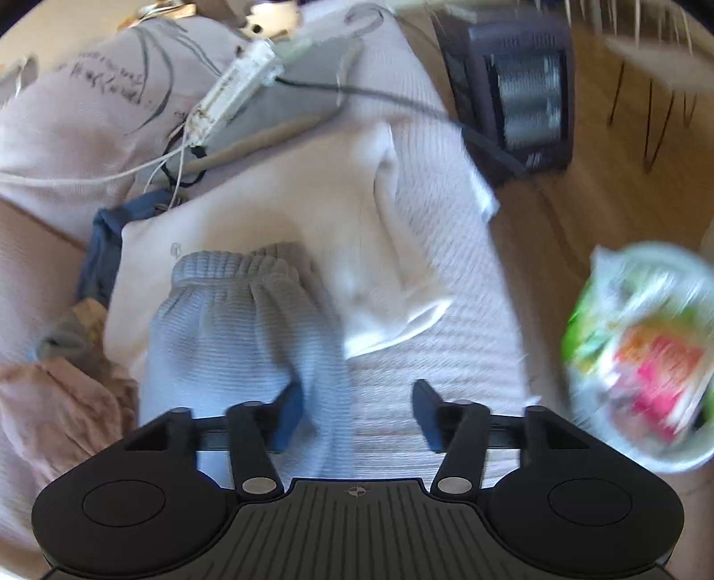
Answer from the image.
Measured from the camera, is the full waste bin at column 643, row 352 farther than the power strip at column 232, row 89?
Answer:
No
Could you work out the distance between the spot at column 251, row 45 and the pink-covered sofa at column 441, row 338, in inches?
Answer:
16.8 inches
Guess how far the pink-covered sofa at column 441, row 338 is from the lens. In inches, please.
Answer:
8.0 inches
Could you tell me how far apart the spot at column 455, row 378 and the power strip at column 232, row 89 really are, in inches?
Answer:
16.9 inches
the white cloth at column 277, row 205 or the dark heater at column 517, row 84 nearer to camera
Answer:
The white cloth
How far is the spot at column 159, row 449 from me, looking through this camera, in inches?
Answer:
2.6 inches
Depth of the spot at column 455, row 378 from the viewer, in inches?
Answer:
7.6 inches
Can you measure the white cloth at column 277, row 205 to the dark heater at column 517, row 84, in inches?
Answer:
23.4 inches
